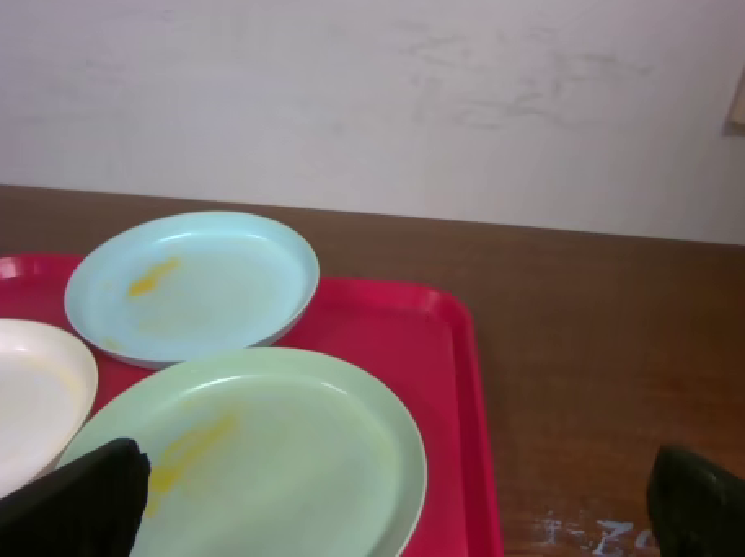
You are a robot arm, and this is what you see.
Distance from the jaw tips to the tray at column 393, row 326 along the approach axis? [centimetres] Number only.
30.0
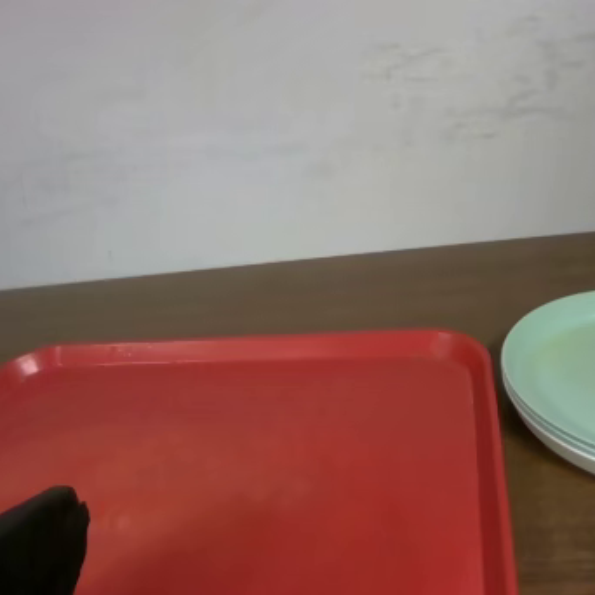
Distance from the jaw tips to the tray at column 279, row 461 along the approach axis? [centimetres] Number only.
21.3
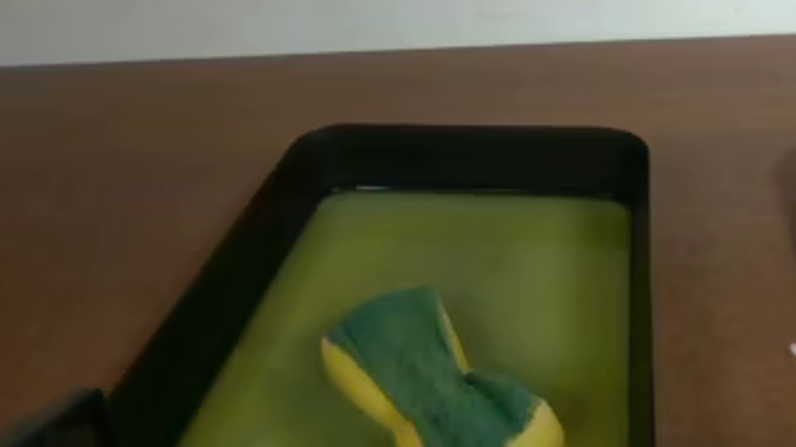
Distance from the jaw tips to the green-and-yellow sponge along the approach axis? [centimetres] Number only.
12.7
